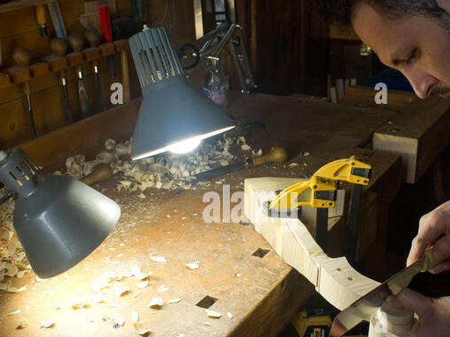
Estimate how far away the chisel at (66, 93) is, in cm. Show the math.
Edge pixels: (61, 70), (69, 123)
True span ≈ 24.2 cm
Span in the image = sqrt((69 - 61)^2 + (123 - 70)^2) = 54 px
Focal length ≈ 610 px
Depth = focal length * true span / span in the image = 610 * 24.2 / 54 = 273.4 cm
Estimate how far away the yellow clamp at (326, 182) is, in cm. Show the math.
Edge pixels: (279, 213), (365, 162)
True span ≈ 32.3 cm
Span in the image = sqrt((365 - 279)^2 + (213 - 162)^2) = 100 px
Depth = focal length * true span / span in the image = 610 * 32.3 / 100 = 197.0 cm
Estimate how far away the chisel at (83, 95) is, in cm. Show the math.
Edge pixels: (80, 67), (85, 117)
True span ≈ 23.2 cm
Span in the image = sqrt((85 - 80)^2 + (117 - 67)^2) = 50 px
Depth = focal length * true span / span in the image = 610 * 23.2 / 50 = 283.0 cm
